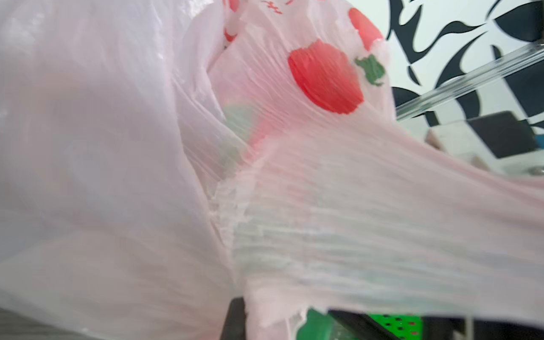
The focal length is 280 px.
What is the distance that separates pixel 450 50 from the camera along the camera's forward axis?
82.0cm

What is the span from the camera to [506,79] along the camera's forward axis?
2.806 feet

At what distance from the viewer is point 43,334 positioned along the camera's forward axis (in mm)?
120

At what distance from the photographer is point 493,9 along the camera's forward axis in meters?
0.729

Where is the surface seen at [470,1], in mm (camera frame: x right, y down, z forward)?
(460, -373, 701)

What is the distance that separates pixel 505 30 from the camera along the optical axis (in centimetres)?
78.3

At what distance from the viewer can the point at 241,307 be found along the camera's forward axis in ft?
0.282

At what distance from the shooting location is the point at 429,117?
949mm

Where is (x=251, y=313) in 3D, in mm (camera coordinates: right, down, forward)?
(-6, 39, 84)

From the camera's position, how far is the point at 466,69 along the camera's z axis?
2.898 ft

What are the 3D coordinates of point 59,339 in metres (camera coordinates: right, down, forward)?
(-0.098, 0.073, 0.125)

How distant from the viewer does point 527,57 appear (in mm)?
823
